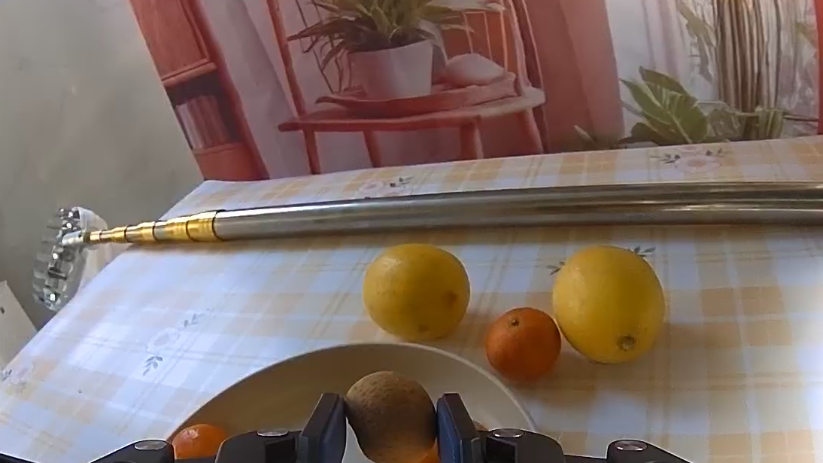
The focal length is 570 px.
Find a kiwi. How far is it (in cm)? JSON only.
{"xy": [389, 410], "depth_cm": 13.4}
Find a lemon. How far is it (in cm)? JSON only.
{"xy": [606, 295], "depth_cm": 24.4}
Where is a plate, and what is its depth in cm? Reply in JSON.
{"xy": [280, 394], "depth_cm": 29.5}
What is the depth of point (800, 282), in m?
0.262
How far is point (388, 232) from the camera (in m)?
0.442
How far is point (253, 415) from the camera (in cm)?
29.0
